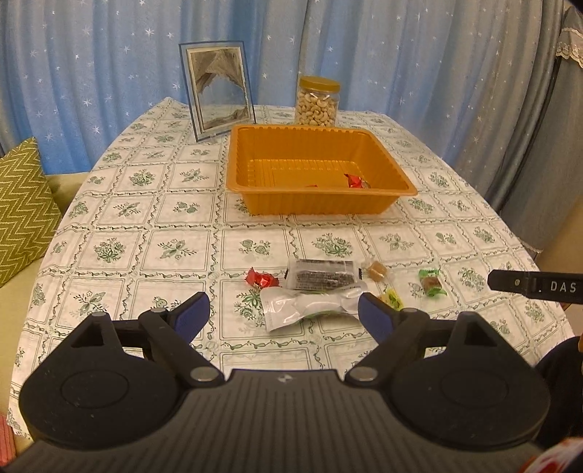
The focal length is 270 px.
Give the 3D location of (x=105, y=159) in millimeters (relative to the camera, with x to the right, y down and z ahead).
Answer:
(-378, -150, 470)

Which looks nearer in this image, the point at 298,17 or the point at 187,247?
the point at 187,247

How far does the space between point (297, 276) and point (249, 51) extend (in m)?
0.77

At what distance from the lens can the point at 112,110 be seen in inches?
29.08

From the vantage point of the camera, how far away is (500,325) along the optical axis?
0.26m

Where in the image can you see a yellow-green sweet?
(392, 299)

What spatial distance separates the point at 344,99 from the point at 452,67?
18.81 inches

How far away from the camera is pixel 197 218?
1.213 feet

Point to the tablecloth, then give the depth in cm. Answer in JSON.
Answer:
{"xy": [153, 218], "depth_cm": 36.0}

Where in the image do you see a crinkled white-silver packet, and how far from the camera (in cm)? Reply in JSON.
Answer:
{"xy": [310, 307], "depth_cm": 25.6}

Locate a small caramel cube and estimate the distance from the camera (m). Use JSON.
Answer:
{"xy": [376, 271], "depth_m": 0.310}

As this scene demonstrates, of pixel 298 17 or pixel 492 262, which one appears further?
pixel 298 17

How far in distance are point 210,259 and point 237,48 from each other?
496 mm

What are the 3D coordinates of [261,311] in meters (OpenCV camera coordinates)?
(-0.024, 0.084, 0.271)

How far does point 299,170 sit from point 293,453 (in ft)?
1.55

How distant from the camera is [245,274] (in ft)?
1.00

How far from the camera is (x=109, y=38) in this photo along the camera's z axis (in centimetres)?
55.9

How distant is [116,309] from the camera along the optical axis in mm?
247

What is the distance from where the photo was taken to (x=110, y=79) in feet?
2.17

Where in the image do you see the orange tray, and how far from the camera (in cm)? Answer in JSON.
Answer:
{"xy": [255, 171], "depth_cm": 46.8}

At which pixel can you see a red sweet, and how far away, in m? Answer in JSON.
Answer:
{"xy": [261, 278], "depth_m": 0.281}

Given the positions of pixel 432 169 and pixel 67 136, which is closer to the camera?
pixel 432 169

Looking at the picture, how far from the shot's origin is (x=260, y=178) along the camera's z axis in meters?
0.46
